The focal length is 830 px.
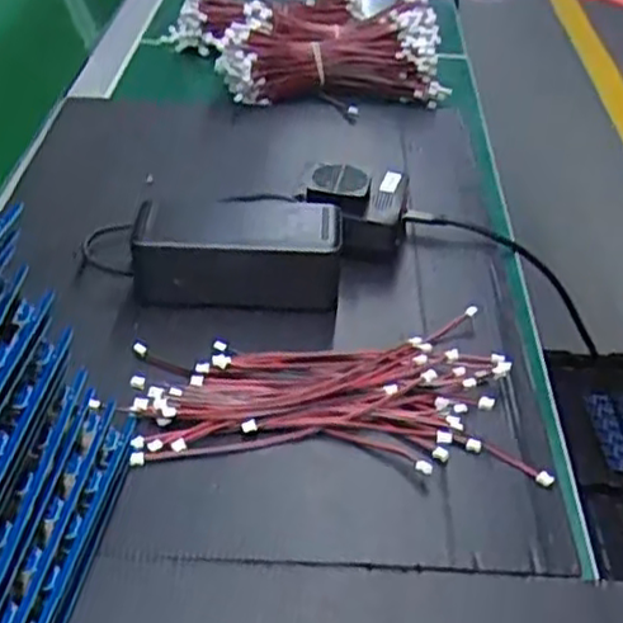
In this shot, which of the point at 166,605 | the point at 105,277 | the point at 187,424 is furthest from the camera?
the point at 105,277

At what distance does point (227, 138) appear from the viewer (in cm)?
67.7

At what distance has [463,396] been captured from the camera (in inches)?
18.09

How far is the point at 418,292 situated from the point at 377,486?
16.4 centimetres

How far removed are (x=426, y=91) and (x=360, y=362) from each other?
0.345 m

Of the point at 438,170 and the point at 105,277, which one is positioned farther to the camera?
the point at 438,170

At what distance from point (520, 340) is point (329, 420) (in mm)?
142

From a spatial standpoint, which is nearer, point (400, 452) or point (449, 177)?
point (400, 452)

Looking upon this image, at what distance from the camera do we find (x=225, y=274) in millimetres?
504

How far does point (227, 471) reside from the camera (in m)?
0.420

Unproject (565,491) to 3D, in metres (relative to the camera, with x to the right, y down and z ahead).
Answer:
(0.128, 0.091, 0.417)

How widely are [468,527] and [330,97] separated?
1.466ft

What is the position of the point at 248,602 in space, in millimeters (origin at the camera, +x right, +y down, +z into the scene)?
(-28, 129, 362)

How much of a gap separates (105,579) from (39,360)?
0.340 ft

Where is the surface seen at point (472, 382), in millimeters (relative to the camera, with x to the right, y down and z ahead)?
(91, 40, 467)

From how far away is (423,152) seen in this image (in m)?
0.697

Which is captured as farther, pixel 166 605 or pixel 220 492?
pixel 220 492

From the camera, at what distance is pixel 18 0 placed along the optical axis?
128.9 cm

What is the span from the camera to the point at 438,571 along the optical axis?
0.377 metres

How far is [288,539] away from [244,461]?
5.6 cm

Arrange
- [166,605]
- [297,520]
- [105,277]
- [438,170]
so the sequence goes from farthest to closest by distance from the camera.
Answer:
[438,170] > [105,277] > [297,520] > [166,605]

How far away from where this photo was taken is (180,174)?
25.21 inches

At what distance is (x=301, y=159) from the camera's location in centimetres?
67.9
